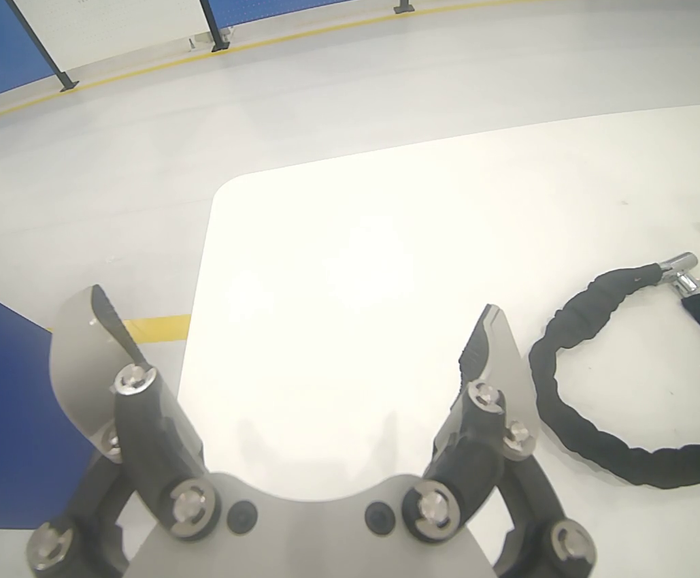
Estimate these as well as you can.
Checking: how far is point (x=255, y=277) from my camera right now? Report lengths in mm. Around 390 mm.
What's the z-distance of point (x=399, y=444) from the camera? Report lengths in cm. Looks like 27.7 cm.
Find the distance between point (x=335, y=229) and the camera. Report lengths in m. Depth: 0.419 m.
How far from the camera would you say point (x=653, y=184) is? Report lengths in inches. Roughly 16.3 in.
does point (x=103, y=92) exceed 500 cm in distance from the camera Nope
